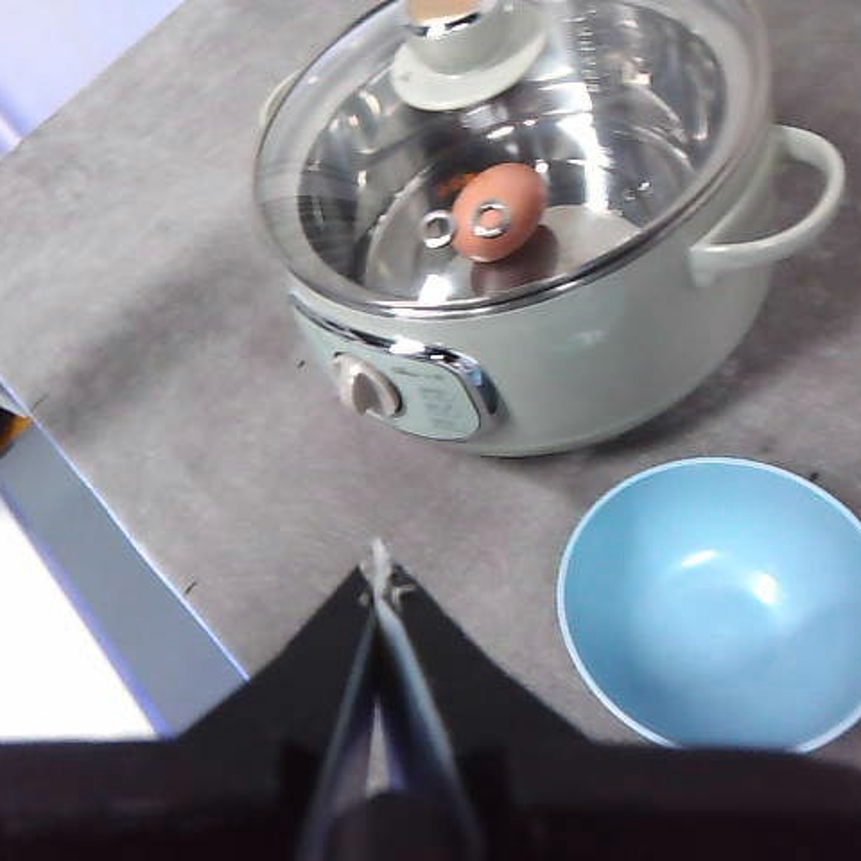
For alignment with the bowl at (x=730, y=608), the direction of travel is right.
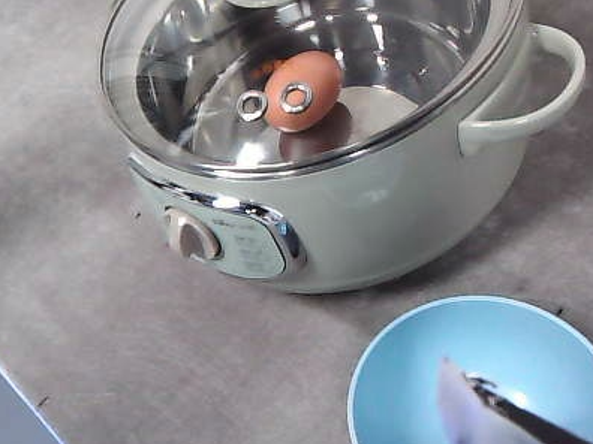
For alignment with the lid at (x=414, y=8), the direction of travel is right.
